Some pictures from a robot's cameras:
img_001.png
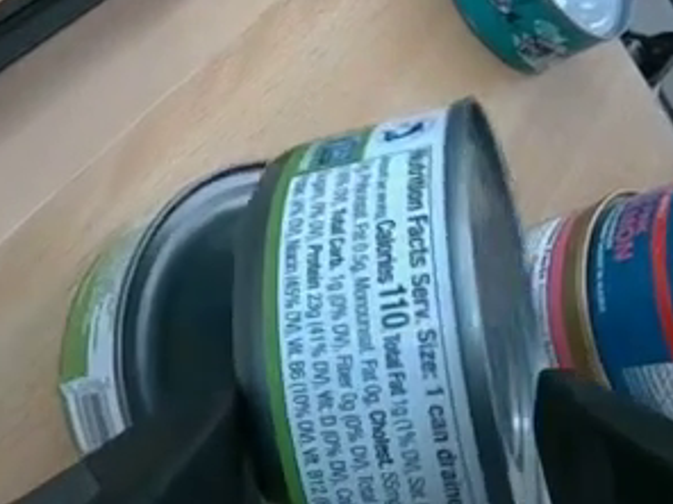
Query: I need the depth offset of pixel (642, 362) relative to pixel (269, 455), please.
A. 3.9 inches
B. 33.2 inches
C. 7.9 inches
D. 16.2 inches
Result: A.
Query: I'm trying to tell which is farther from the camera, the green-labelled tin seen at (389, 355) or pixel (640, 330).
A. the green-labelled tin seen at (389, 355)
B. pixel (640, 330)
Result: B.
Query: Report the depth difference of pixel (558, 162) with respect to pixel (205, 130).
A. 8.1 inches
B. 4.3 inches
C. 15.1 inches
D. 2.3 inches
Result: B.
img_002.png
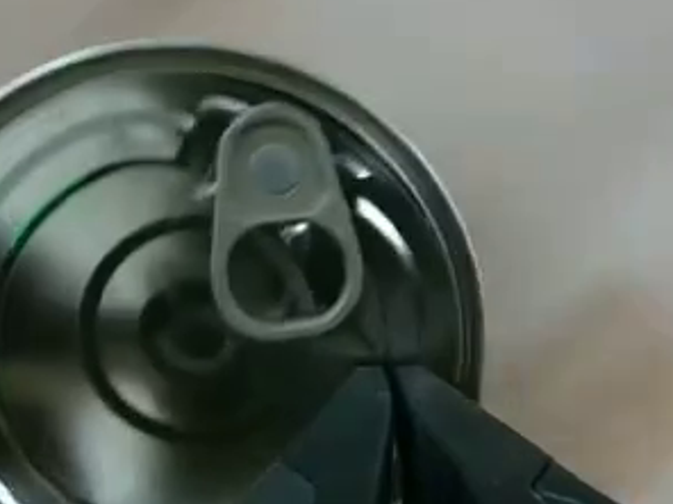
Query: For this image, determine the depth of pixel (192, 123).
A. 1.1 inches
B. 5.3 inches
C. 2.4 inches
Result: B.
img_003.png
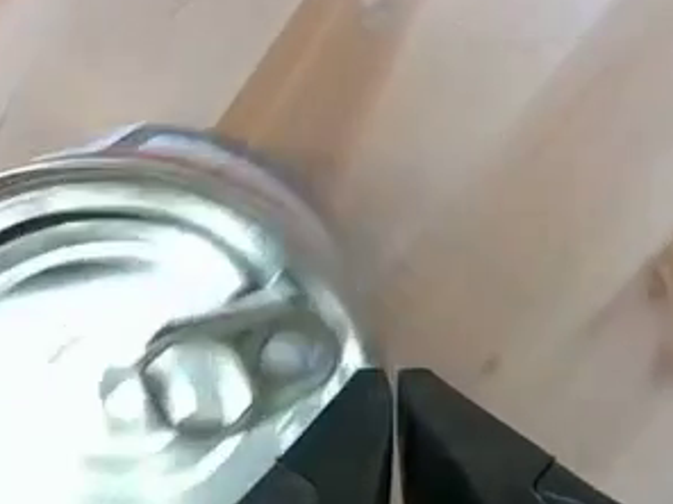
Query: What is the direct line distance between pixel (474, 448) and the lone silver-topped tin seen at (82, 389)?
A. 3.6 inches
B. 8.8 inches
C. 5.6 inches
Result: A.
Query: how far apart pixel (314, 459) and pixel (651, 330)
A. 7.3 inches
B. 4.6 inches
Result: B.
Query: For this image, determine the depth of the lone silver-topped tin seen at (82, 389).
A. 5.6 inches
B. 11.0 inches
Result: A.
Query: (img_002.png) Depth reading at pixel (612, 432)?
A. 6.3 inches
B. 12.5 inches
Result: A.
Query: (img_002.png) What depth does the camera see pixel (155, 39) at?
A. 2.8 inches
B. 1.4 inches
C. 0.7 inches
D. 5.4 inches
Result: D.
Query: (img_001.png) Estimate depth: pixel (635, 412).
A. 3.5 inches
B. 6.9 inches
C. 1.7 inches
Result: A.
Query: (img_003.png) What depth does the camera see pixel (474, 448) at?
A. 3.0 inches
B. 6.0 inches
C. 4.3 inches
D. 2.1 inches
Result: A.
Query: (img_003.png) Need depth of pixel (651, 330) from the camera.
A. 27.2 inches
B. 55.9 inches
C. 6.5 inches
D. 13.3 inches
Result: C.
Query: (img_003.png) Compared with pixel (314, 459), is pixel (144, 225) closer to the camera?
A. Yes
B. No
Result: B.
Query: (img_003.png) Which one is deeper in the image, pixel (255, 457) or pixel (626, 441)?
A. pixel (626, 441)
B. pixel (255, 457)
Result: A.
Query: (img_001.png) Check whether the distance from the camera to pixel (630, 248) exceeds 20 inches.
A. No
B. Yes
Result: A.
